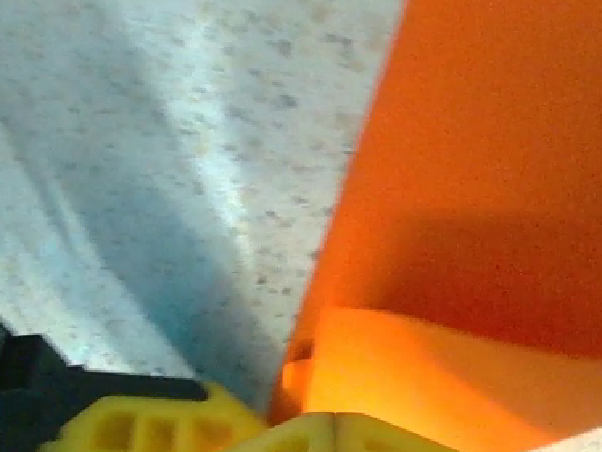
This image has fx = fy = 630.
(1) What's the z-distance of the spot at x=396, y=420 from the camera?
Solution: 132 millimetres
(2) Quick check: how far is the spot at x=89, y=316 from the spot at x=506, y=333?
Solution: 182 millimetres
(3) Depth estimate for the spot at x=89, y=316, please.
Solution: 248 millimetres
